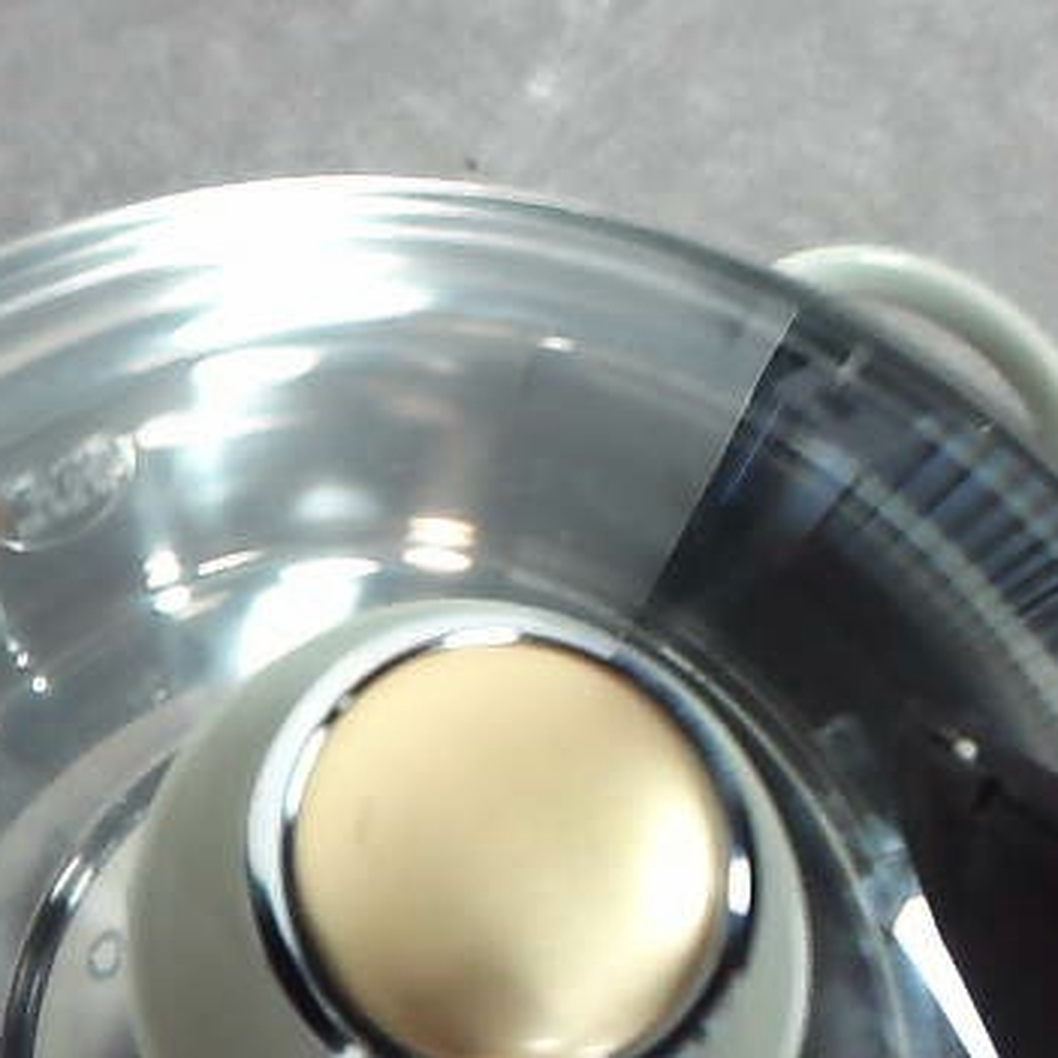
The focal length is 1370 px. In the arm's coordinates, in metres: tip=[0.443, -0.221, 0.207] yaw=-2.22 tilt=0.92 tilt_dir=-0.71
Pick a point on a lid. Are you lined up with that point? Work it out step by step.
Lid: at (357, 390)
Where the gripper would land if lowered straight down: (436, 761)
Gap right in the image ≈ -0.009 m
Gap up in the image ≈ 0.088 m
Image right, in the arm's axes = (cos(yaw), sin(yaw)) = (cos(-2.22), sin(-2.22)) = (-0.605, -0.797)
Image up, in the arm's axes = (-sin(yaw), cos(yaw)) = (0.797, -0.605)
Move = gap right × image right + gap up × image up = -0.009 × (-0.605, -0.797) + 0.088 × (0.797, -0.605) = (0.076, -0.046) m
New position = tip + move = (0.443, -0.221) + (0.076, -0.046) = (0.519, -0.267) m
Distance to move = √(0.076² + (-0.046)²) = 0.089 m
Lined up (within 0.02 m)? 0.089 ≥ 0.02, so no
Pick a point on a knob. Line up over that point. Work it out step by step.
Knob: at (501, 860)
Where the gripper would land if lowered straight down: (436, 761)
Gap right in the image ≈ 0.005 m
Gap up in the image ≈ -0.011 m
Image right, in the arm's axes = (cos(yaw), sin(yaw)) = (cos(-2.22), sin(-2.22)) = (-0.605, -0.797)
Image up, in the arm's axes = (-sin(yaw), cos(yaw)) = (0.797, -0.605)
Move = gap right × image right + gap up × image up = 0.005 × (-0.605, -0.797) + (-0.011) × (0.797, -0.605) = (-0.012, 0.003) m
New position = tip + move = (0.443, -0.221) + (-0.012, 0.003) = (0.431, -0.218) m
Distance to move = √((-0.012)² + 0.003²) = 0.012 m
Lined up already (within 0.02 m)? 0.012 < 0.02, so yes
